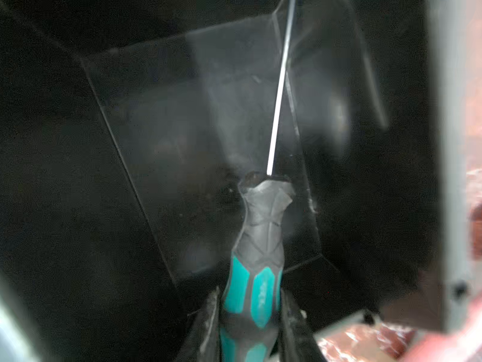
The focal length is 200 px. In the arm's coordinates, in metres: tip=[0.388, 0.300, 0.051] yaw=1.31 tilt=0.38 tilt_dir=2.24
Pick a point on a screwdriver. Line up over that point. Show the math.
Screwdriver: pixel (251, 297)
Going straight down, the gripper lands at: (245, 297)
Gap right in the image ~ -0.001 m
Gap up in the image ~ 0.013 m
Image right, in the arm's axes = (cos(yaw), sin(yaw)) = (cos(1.31), sin(1.31)) = (0.258, 0.966)
Image up, in the arm's axes = (-sin(yaw), cos(yaw)) = (-0.966, 0.258)
Move = gap right * image right + gap up * image up = -0.001 * (0.258, 0.966) + 0.013 * (-0.966, 0.258) = (-0.013, 0.002) m
Goal = tip + move = (0.388, 0.300) + (-0.013, 0.002) = (0.375, 0.302) m
Length of the move = sqrt((-0.013)**2 + 0.002**2) = 0.013 m
Already lined up (within 0.02 m)? 0.013 < 0.02, so yes
